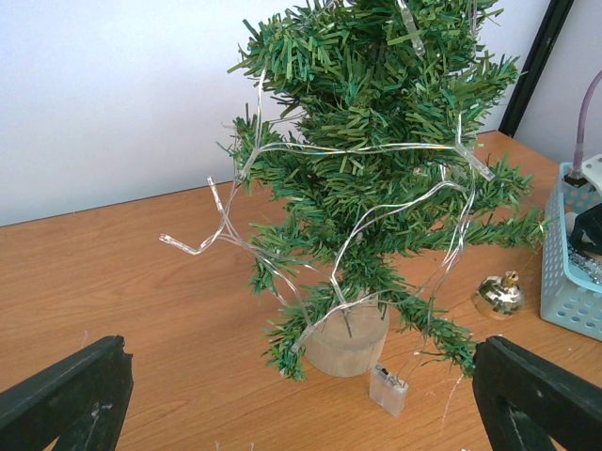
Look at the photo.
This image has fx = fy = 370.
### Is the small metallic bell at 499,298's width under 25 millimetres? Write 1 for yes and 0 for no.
0

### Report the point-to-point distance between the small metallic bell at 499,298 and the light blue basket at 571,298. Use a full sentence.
A string stretched from the small metallic bell at 499,298 to the light blue basket at 571,298 would measure 177 millimetres.

